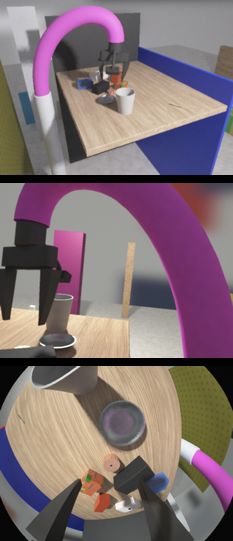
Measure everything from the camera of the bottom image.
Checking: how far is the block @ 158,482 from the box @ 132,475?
Around 0.115 meters
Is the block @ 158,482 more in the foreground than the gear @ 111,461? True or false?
False
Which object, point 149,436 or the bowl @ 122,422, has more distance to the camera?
Point 149,436
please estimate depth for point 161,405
Around 0.138 meters
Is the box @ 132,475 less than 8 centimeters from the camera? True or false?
False
